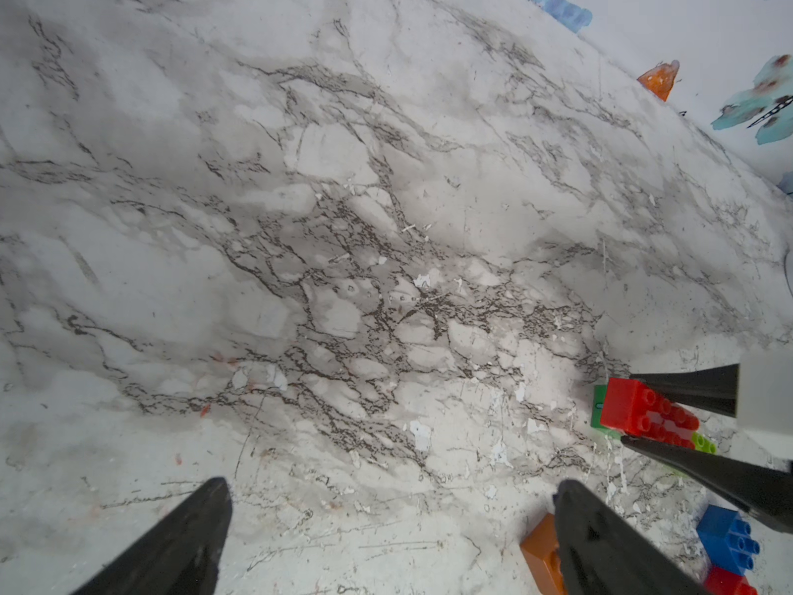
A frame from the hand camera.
[request] Estimate the left/right move needed to align the gripper with the blue brick.
[reply] About 10.4 inches to the right.
[request] Going 2 inches along the direction the fingers point: short of the blue brick still?
[reply] yep
[request] Looking at this wrist-camera photo, should the end effector go up or down to be pointed right at the blue brick?
[reply] Needs to go down.
